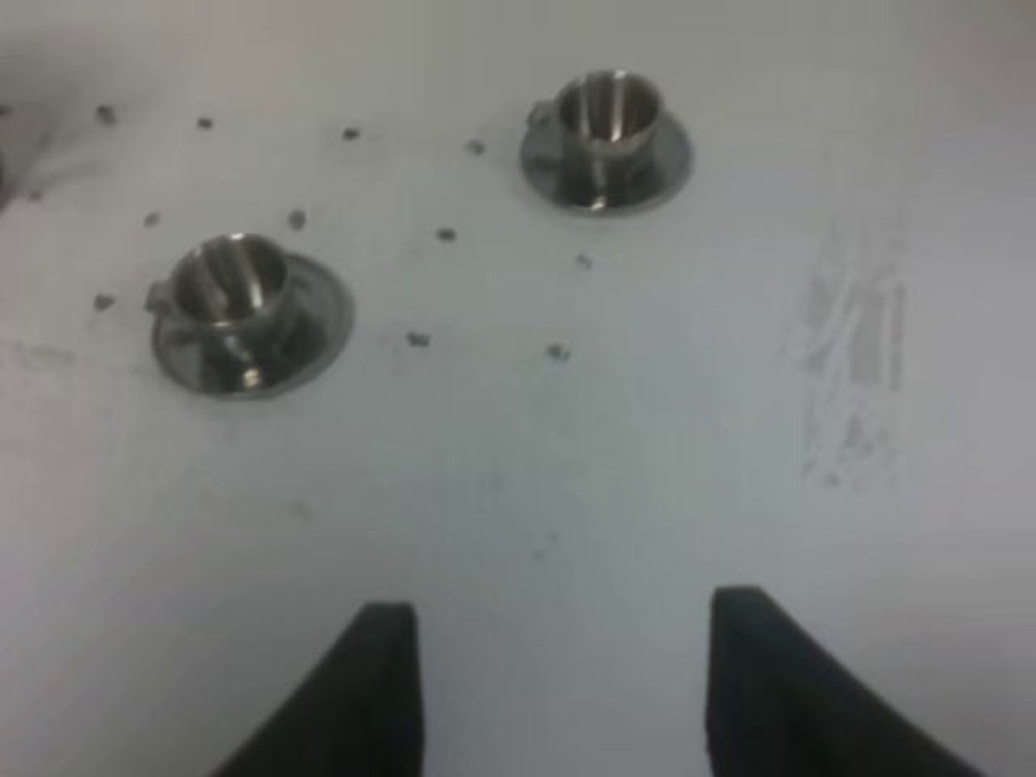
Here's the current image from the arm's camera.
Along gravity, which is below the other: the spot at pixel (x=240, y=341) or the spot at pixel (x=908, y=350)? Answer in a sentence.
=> The spot at pixel (x=908, y=350) is lower.
